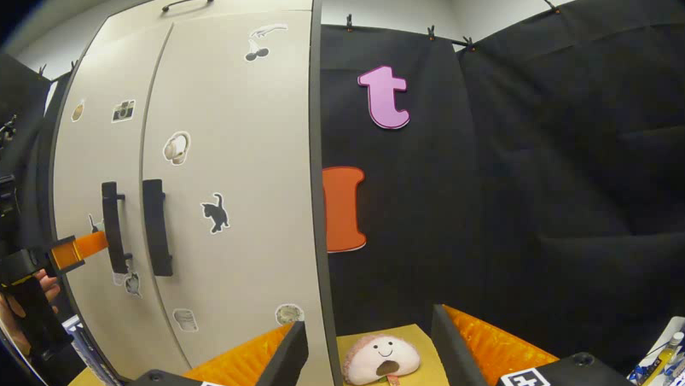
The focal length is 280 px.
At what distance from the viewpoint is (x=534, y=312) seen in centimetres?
77.6

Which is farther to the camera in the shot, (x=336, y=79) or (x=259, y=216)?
(x=336, y=79)

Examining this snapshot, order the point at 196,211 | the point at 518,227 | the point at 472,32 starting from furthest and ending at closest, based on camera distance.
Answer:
the point at 472,32, the point at 518,227, the point at 196,211

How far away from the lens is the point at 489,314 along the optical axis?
980 mm

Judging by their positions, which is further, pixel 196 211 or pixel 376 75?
pixel 376 75

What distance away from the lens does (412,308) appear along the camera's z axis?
1.030m

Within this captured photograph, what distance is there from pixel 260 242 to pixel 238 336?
0.605ft

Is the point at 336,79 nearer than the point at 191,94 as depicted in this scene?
No

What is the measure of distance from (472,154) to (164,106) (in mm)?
1107

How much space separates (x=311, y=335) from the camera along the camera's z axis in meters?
0.373

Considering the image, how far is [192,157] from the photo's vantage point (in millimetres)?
345

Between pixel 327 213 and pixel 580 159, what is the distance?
3.089ft

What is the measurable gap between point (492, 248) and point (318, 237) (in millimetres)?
937

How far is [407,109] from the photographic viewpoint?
3.431 feet

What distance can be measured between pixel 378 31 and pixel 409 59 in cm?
21.5

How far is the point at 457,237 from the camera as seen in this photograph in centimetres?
105.3

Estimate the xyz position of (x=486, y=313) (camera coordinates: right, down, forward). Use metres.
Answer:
(0.643, 0.613, 0.993)

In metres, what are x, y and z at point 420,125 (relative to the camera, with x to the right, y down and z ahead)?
(0.317, -0.317, 1.052)

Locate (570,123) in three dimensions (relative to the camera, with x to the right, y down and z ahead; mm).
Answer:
(770, -284, 665)

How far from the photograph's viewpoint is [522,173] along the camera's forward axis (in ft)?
2.897

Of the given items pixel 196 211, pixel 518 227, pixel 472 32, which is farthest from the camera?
pixel 472 32

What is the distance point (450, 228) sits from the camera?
1.052 meters

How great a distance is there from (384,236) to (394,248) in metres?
0.070
